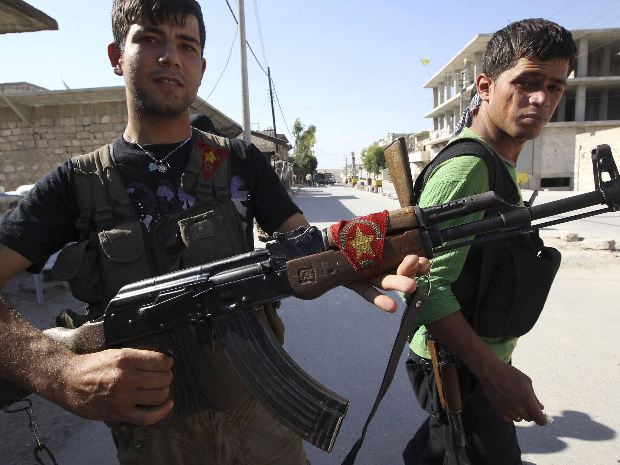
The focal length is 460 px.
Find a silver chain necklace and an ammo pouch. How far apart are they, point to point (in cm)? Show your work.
Silver chain necklace: at (161, 162), depth ≈ 98.1 cm
Ammo pouch: at (506, 284), depth ≈ 94.5 cm
Difference in the image plane ≈ 76.7 cm
Depth difference = 98.1 - 94.5 = 3.6 cm
Straight-line distance = √(difference in the image plane² + depth difference²) = √(76.7² + 3.6²) = 76.8 cm
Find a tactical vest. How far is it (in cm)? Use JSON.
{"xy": [159, 254], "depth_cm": 95.2}
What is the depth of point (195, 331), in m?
0.92
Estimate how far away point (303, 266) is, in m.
0.88
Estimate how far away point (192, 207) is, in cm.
95.3
